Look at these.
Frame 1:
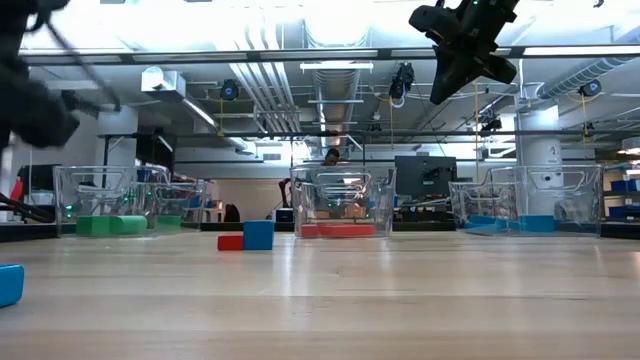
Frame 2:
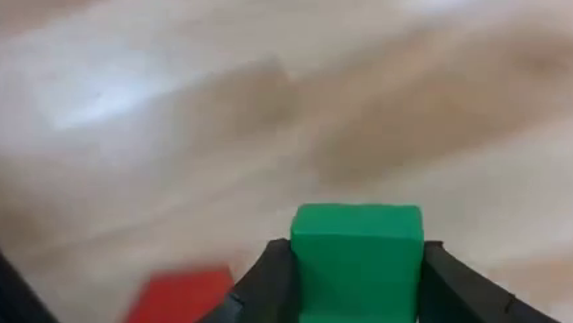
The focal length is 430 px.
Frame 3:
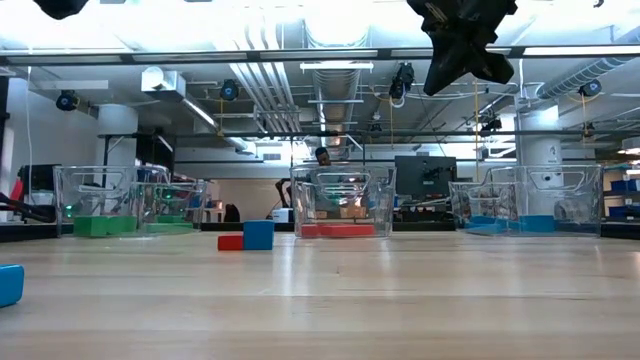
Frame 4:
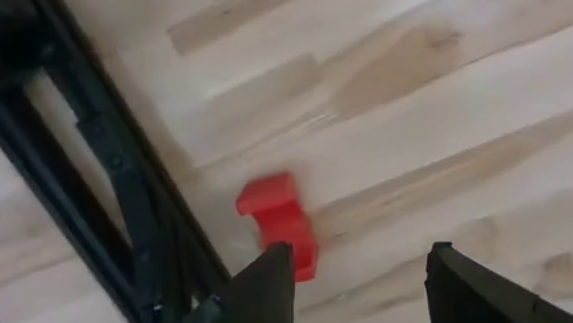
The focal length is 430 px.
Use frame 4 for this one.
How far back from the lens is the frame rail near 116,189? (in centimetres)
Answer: 24.7
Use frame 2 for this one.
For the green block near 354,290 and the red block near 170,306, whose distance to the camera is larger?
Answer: red block
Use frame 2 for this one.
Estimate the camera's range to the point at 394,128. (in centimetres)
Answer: 12.0
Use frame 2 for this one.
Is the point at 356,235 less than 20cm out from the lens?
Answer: yes
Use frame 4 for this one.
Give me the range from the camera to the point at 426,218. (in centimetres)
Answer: 26.0
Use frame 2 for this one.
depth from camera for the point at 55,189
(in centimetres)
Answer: 14.0
